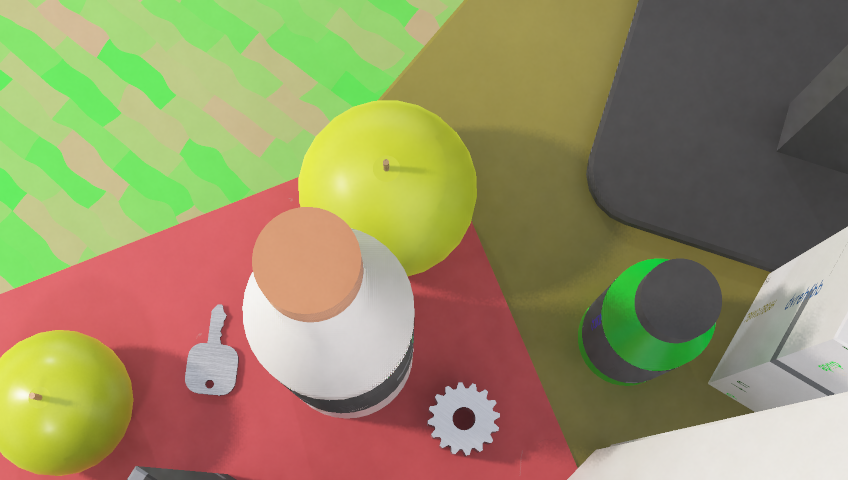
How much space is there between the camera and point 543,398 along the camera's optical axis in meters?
0.558

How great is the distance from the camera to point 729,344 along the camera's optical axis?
1.852ft

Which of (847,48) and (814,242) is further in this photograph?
(814,242)

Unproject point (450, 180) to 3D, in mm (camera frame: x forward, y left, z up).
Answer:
(512, -11, 25)

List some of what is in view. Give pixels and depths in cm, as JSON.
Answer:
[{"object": "gear", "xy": [468, 404], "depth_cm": 53.9}, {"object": "bottle", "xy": [329, 313], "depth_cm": 34.0}]

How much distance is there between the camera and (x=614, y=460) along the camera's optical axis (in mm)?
462

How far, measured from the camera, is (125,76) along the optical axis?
1245 millimetres

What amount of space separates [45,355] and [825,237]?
13.86 inches

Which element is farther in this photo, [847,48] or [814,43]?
[814,43]

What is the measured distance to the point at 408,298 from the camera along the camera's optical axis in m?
0.422

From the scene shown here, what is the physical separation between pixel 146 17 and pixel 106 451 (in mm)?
820

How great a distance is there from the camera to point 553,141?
584mm

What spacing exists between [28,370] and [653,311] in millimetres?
255

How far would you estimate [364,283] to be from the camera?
1.198ft

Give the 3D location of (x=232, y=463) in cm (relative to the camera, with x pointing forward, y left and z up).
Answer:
(55.1, 8.6, -10.1)

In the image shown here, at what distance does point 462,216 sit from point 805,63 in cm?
19.2

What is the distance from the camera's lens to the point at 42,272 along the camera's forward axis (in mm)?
1204
